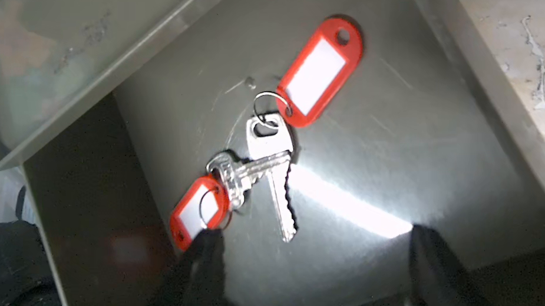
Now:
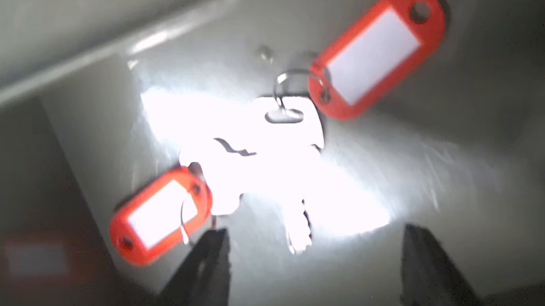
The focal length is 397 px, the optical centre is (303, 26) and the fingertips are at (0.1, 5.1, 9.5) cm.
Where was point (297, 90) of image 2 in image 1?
[273, 108]
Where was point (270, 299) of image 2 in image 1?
[276, 284]
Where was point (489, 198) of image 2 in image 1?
[422, 188]
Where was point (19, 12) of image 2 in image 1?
[77, 61]
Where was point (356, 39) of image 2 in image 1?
[303, 64]
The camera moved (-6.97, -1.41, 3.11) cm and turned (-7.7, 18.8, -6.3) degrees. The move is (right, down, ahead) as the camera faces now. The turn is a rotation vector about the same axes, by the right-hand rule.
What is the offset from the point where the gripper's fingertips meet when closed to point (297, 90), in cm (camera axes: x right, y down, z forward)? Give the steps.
Match in image 1: (273, 108)
Lens distortion: small
With the camera's turn undone = (273, 108) rotated by (7.7, -18.8, 6.3) degrees = (129, 46)
Parallax in x = 129 - 297 = -168 px
Pixels from centre = 129 - 303 = -174 px
Depth = (focal length × move right - pixels from centre × move ahead) / parallax = (397 × (-6.97) - (-174) × 3.11) / (-168) = (-2767.09 - (-541.14)) / (-168) = -2225.95 / (-168) = 13.2 cm
Right of the camera = (x - centre x) × depth / focal length = (297 - 303) × 13.2 / 397 = -0.2 cm
Down from the camera = (y - centre y) × depth / focal length = (90 - 26) × 13.2 / 397 = 2.1 cm
Offset = (right, down, depth) - fingertips = (-0.2, 2.1, 13.2) - (0.1, 5.1, 9.5) = (-0.3, -3.0, 3.7) cm
Would the fingertips close on that exact spot? no
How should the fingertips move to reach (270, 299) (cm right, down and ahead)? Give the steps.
Match in image 1: (276, 284)
Lens distortion: small
With the camera's turn undone = (276, 284) rotated by (7.7, -18.8, 6.3) degrees = (118, 221)
Parallax in x = 118 - 270 = -152 px
Pixels from centre = 118 - 303 = -185 px
Depth = (focal length × move right - pixels from centre × move ahead) / parallax = (397 × (-6.97) - (-185) × 3.11) / (-152) = (-2767.09 - (-575.35)) / (-152) = -2191.74 / (-152) = 14.4 cm
Right of the camera ≈ -1.2 cm
Down from the camera ≈ 9.3 cm
Offset = (right, down, depth) - fingertips = (-1.2, 9.3, 14.4) - (0.1, 5.1, 9.5) = (-1.3, 4.2, 4.9) cm
Would the fingertips close on that exact spot? no
